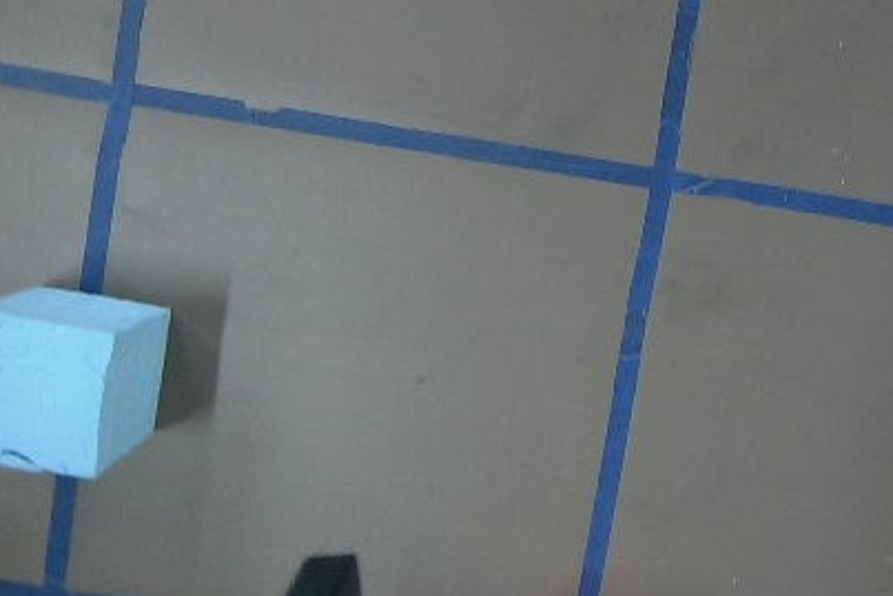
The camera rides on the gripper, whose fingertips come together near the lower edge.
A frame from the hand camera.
Which way, and how far, should the hand shift sideways to be centered on the block @ 63,368 (centimeters)? Just the number. Use signs: + is right.

-22.3

How far ahead of the fingertips is the block @ 63,368, measured along the gripper's pointing direction (centimeters)? Just the number.

24.6

